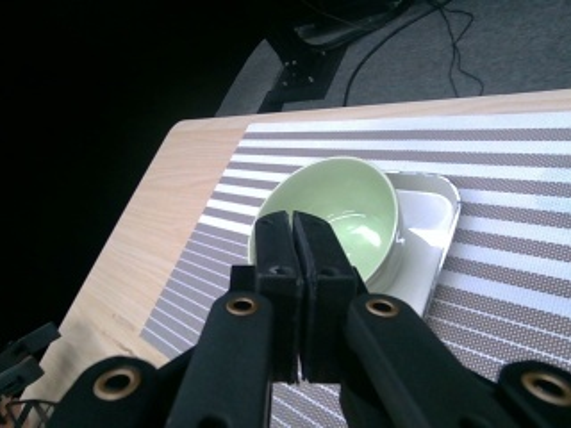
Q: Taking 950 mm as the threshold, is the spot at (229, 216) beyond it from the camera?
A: No.
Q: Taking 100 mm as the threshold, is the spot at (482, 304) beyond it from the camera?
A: Yes.
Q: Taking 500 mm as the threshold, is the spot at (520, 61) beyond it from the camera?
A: Yes.
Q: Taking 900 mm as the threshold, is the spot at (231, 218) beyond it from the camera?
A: No.
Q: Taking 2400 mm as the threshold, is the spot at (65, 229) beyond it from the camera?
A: No.
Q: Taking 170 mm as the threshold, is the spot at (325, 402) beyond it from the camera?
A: Yes.
